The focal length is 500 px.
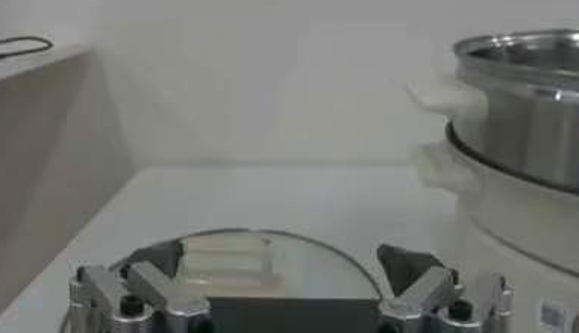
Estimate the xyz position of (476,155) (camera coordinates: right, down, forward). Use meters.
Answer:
(0.142, -0.009, 0.388)

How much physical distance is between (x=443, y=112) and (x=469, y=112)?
18 mm

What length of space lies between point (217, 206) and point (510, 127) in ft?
1.313

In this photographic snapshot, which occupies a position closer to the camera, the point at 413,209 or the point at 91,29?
the point at 413,209

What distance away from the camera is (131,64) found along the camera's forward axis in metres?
0.760

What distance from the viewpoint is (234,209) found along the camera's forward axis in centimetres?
64.9

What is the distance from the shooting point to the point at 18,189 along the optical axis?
84.7 centimetres

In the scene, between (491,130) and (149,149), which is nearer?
(491,130)

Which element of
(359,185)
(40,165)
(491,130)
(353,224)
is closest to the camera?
(491,130)

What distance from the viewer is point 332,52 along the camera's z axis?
28.76 inches

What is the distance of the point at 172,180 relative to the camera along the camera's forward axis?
737mm

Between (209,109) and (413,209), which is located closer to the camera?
(413,209)

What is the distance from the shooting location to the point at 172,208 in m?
0.655

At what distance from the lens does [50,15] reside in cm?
74.6

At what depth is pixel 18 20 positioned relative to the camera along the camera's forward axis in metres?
0.752

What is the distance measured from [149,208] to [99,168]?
21.7 cm

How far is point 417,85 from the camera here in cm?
41.7

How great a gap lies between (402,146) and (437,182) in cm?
36.9

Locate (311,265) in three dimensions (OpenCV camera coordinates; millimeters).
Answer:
(22, 102, 529)

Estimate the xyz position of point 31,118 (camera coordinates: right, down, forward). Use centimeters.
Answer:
(-43.1, -7.9, 80.3)

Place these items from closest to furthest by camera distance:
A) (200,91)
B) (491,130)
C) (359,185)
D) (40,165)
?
(491,130) → (359,185) → (200,91) → (40,165)

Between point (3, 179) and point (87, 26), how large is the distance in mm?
317

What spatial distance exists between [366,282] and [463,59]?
0.230 meters
